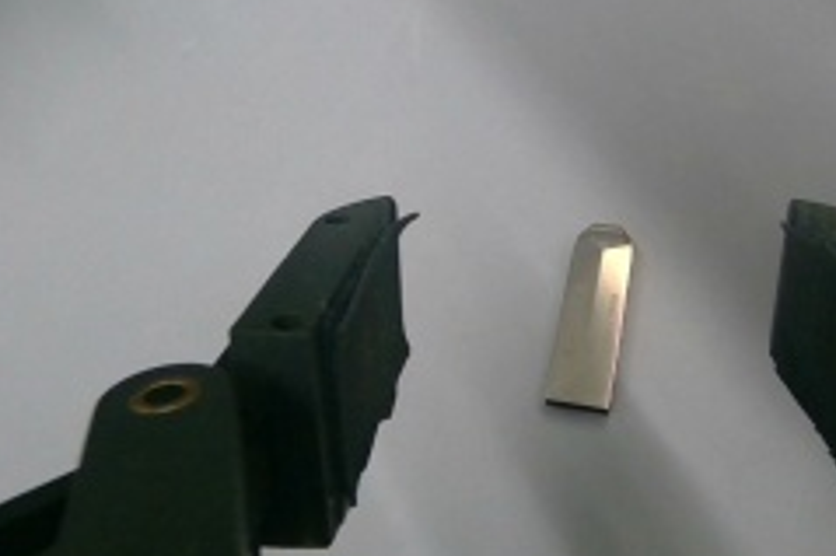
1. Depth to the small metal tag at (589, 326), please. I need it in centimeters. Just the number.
15
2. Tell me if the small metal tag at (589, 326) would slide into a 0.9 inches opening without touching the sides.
yes
